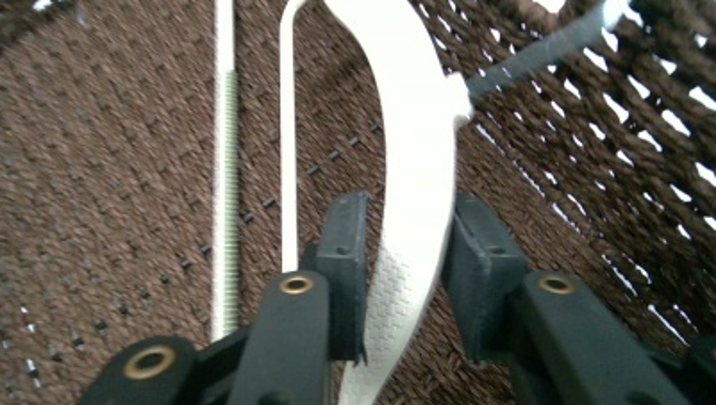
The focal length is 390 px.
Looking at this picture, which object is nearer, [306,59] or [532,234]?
[532,234]

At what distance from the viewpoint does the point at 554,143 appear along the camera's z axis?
146 millimetres

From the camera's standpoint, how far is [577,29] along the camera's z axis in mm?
99

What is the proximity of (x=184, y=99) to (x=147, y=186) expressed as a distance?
1.95 inches

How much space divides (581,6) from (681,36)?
0.025m

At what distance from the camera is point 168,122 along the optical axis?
0.665 ft

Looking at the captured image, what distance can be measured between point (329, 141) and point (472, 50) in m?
0.076

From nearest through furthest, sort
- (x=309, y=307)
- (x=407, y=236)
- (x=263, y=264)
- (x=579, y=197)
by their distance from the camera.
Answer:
(x=309, y=307) → (x=407, y=236) → (x=579, y=197) → (x=263, y=264)

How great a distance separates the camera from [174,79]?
0.685ft

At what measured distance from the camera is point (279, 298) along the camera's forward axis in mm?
67

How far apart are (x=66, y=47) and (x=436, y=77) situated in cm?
24.0

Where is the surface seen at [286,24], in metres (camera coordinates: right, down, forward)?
(-0.038, -0.094, 0.204)

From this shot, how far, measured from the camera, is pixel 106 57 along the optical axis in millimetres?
218

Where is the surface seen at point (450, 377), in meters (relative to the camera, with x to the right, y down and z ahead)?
(0.038, 0.071, 0.155)

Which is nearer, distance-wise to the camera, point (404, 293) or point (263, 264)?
point (404, 293)

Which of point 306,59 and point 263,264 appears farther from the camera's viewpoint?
point 306,59

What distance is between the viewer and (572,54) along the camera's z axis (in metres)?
0.107

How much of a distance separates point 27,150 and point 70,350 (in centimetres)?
11.1

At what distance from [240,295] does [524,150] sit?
0.143 metres

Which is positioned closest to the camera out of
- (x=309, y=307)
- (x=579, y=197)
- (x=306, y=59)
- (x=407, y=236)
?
(x=309, y=307)

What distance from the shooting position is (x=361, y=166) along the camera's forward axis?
0.184m

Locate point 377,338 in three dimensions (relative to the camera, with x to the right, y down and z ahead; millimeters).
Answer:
(5, 32, 90)

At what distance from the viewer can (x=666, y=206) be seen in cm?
11.5
